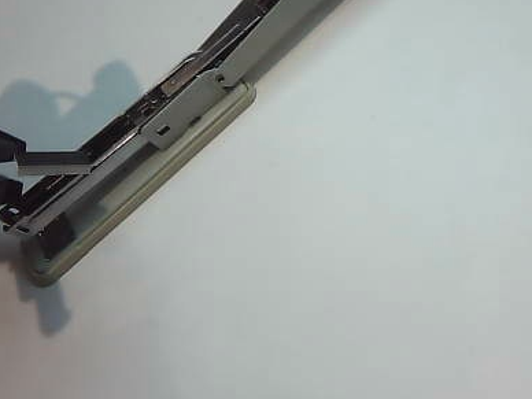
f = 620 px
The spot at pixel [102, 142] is 2.9 centimetres above the table.
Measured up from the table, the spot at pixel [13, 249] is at 0.0 centimetres.
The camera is 25.4 centimetres above the table.
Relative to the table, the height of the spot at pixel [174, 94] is 2.9 centimetres.
